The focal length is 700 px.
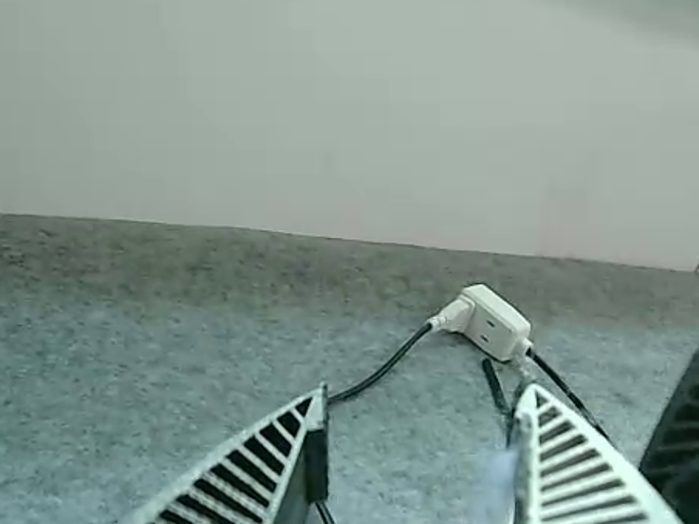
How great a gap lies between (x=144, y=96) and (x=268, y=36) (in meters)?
0.108

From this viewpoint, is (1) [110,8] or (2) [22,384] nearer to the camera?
(2) [22,384]

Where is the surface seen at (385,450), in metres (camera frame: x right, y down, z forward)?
(0.024, 0.122, 0.447)

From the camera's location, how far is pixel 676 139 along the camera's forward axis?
0.777 metres

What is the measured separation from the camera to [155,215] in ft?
2.027

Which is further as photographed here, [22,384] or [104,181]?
[104,181]

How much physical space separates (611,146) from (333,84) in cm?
32.8

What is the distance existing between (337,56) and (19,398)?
1.186ft

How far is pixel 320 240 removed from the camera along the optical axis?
2.264 feet

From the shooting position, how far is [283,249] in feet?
2.158

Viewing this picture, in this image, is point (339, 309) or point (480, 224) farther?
point (480, 224)

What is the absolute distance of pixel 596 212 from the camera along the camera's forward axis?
801mm

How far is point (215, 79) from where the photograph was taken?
0.569 meters

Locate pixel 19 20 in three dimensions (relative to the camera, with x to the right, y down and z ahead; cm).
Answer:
(-22.8, -16.6, 50.1)

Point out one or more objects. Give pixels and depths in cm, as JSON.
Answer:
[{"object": "pale wall", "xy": [336, 67], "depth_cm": 59.8}]

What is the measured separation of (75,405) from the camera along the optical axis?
405 mm

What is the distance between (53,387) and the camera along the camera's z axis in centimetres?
41.6

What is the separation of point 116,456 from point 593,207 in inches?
23.77
